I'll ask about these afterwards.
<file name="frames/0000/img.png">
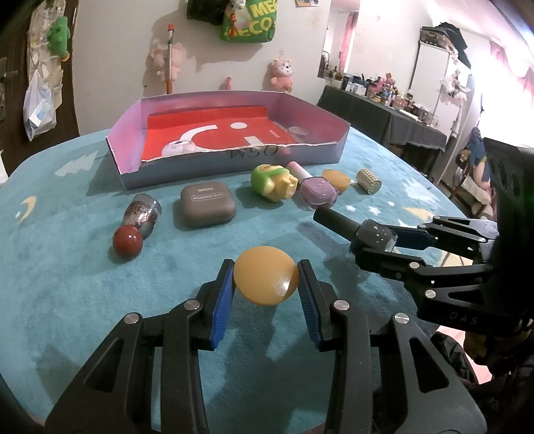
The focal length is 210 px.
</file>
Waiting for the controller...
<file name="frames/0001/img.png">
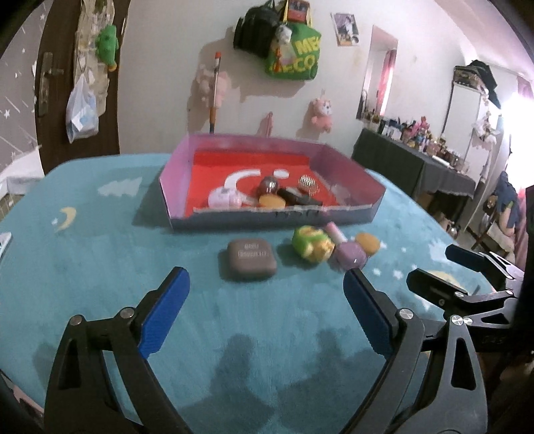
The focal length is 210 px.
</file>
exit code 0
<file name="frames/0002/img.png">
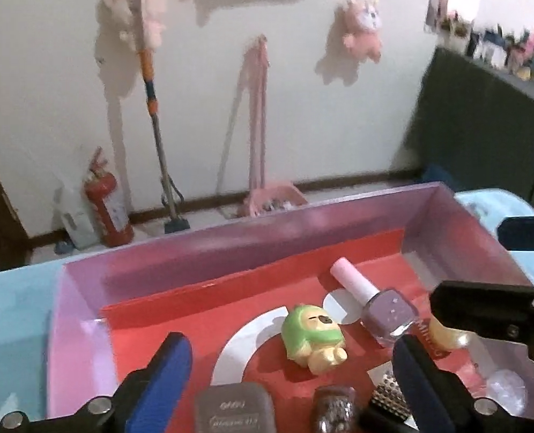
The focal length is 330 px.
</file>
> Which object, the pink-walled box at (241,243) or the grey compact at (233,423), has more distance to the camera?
the pink-walled box
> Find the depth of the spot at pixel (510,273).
0.202 metres
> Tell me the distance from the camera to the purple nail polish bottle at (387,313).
0.220 metres
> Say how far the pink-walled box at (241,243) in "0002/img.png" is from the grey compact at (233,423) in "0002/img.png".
0.121 metres
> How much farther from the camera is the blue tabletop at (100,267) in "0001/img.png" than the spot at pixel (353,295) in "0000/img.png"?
0.025 metres
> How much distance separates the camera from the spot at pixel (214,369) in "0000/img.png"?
0.093 metres
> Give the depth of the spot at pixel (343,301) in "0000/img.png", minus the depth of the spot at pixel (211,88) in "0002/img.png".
-1.019 metres
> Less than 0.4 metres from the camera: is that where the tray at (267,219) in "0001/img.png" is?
yep
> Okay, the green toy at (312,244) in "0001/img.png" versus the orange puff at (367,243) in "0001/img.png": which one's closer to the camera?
the green toy
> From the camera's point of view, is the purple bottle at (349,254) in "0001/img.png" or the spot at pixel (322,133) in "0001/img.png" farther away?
the spot at pixel (322,133) in "0001/img.png"
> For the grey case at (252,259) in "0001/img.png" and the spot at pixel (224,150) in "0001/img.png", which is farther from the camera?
the spot at pixel (224,150) in "0001/img.png"
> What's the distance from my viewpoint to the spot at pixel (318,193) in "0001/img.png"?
0.370 metres
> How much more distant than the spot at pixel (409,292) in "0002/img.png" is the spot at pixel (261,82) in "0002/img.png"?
0.838 metres
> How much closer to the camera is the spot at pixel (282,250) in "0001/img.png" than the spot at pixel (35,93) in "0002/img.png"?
0.638 metres
